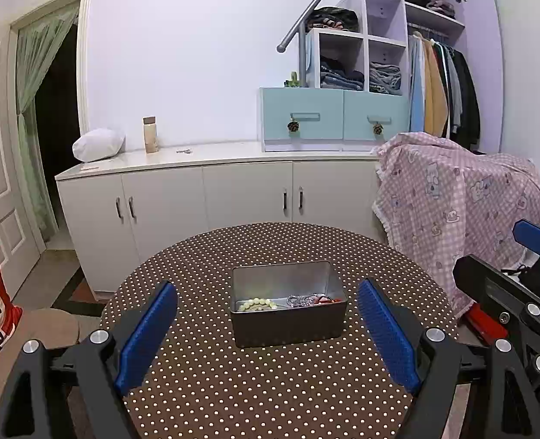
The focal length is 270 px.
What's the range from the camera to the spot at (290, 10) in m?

1.165 metres

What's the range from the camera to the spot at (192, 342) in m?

0.317 metres

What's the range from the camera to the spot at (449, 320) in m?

0.318 metres

